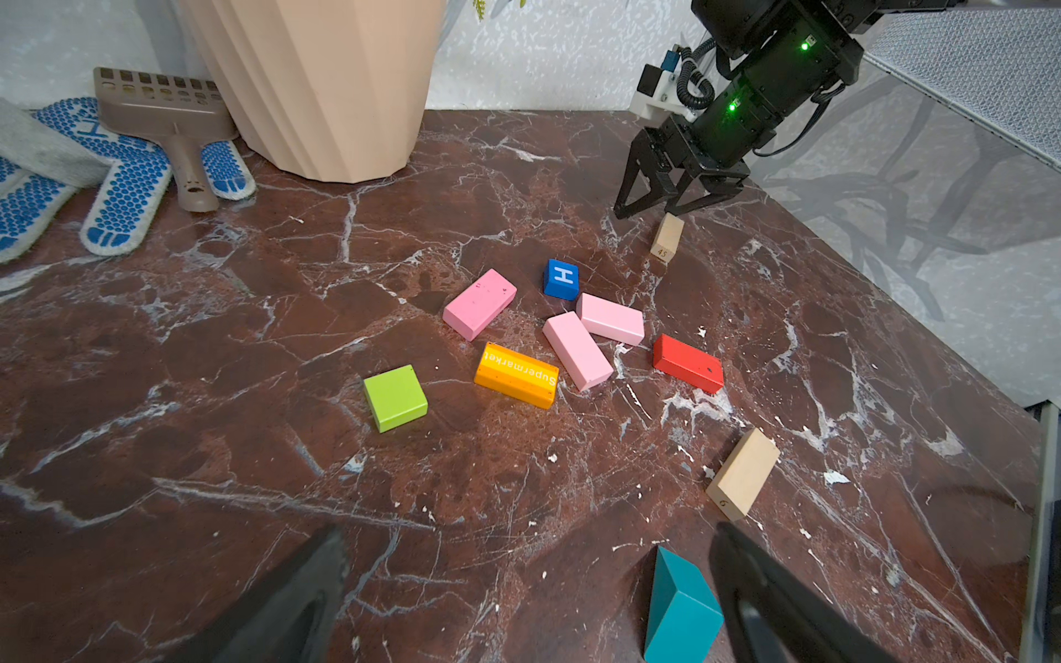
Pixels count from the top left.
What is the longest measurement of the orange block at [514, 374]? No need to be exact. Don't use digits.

Six centimetres.

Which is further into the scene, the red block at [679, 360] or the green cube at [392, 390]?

The red block.

